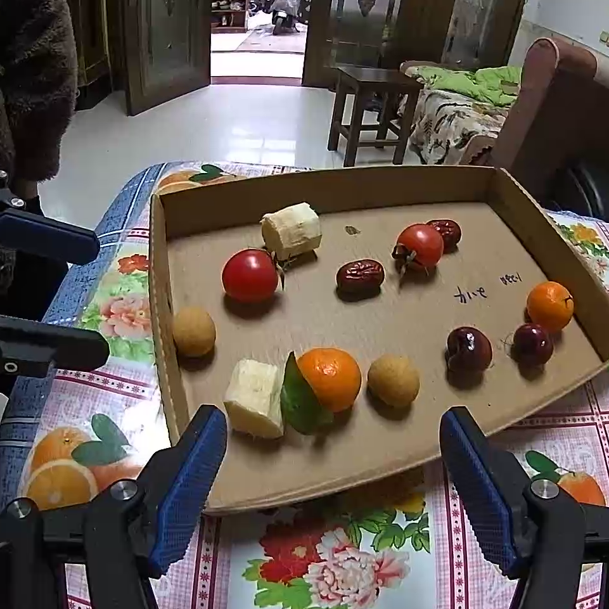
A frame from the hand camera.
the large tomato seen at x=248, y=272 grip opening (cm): 3.3
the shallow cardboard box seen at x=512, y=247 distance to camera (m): 0.307
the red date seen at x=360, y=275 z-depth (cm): 23.9
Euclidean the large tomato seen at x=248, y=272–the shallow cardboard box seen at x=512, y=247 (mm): 224
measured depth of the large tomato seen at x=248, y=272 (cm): 21.6
